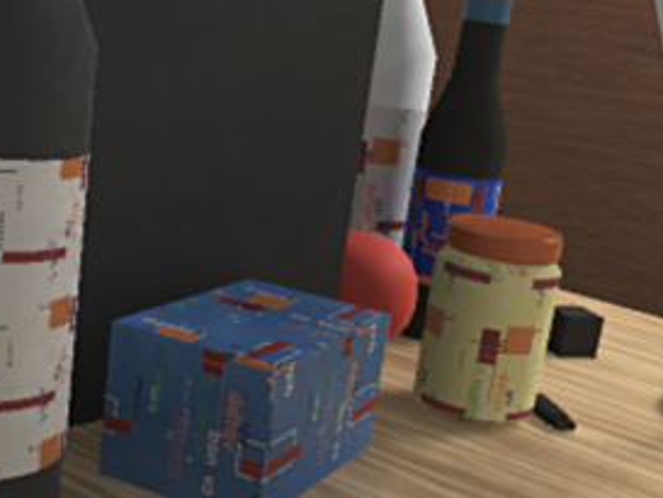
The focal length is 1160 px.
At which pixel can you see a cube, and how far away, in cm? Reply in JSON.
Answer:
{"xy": [574, 331], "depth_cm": 80.5}

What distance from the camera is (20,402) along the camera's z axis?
1.276 feet

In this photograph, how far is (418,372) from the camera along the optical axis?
2.153 feet

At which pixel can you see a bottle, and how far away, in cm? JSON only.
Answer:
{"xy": [460, 146], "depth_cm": 76.9}

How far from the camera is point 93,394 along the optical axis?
0.56 metres

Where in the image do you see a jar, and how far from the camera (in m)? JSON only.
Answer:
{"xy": [489, 319], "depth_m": 0.622}

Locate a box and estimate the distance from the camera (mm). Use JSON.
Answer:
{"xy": [241, 397], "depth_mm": 466}

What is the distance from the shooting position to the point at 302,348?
0.49 metres

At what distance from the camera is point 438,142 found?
77.5cm
